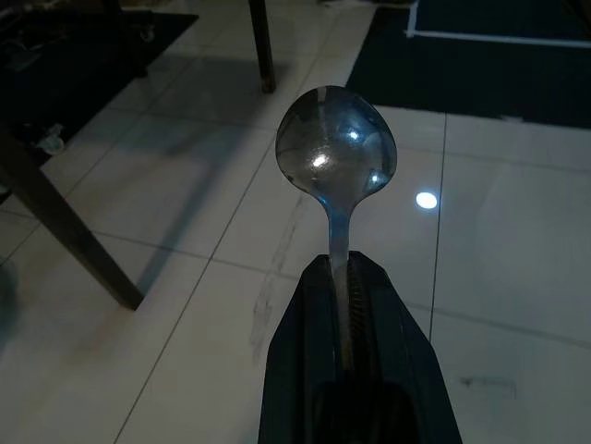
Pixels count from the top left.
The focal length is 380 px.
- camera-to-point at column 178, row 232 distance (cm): 99.1
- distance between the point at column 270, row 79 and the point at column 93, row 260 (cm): 93.5
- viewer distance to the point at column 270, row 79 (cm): 138.3
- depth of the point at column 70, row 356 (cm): 79.5
